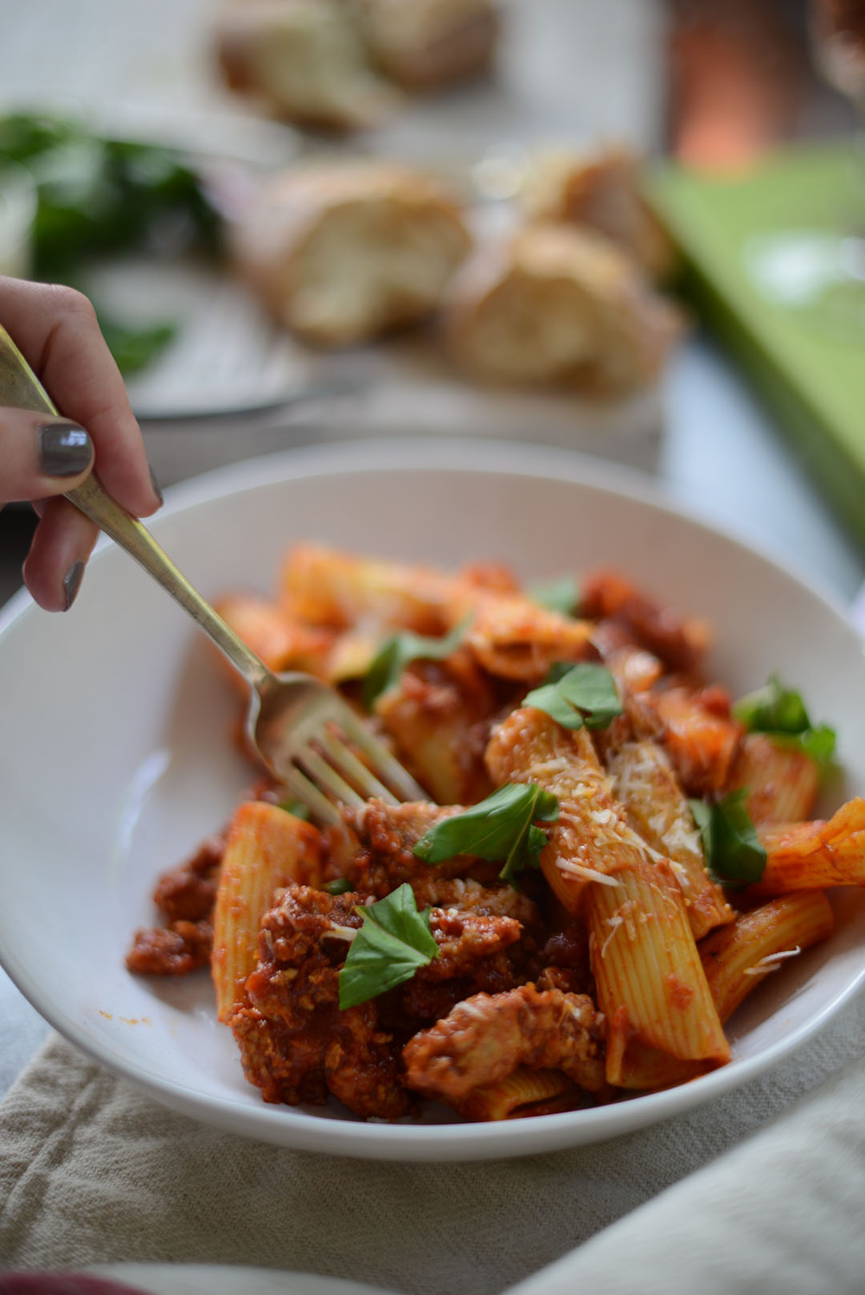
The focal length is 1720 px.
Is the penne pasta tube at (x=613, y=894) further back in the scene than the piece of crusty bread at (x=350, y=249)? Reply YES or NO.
NO.

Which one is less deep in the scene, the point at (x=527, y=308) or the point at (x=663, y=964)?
It's the point at (x=663, y=964).

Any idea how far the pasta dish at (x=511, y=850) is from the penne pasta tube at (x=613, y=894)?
I'd say 2.0 centimetres.

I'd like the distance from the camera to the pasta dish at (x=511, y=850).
Roughly 31.9 centimetres from the viewpoint.

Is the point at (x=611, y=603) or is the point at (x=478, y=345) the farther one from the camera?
I'd go with the point at (x=478, y=345).

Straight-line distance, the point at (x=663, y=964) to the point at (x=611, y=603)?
11.0 centimetres

